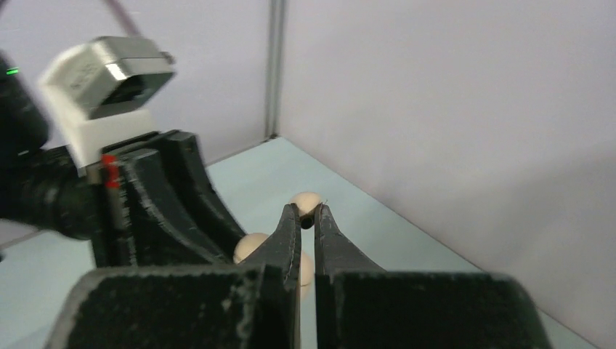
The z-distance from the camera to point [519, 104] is 478mm.
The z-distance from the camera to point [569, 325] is 540mm.
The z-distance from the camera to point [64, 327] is 32mm.
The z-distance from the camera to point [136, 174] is 165mm.
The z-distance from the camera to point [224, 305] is 32mm.
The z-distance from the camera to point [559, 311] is 543mm.
